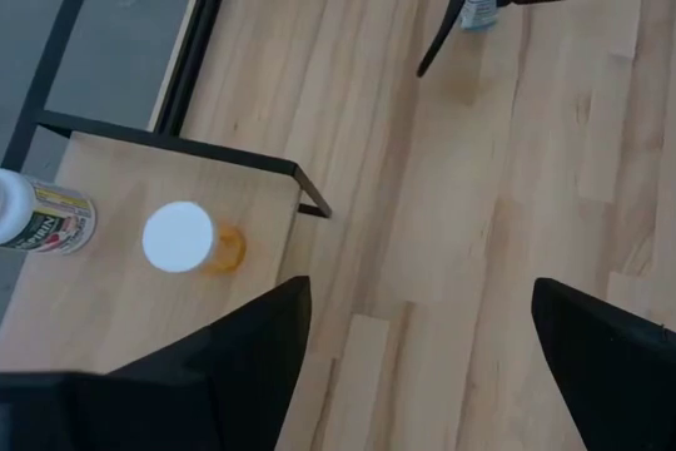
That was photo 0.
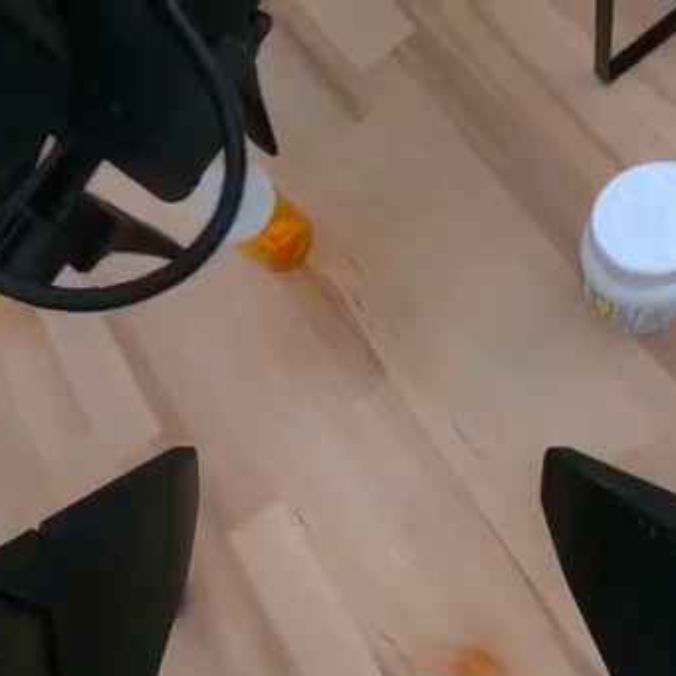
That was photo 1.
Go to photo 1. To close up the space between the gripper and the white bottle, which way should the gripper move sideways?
right

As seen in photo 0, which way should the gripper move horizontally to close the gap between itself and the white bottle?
left

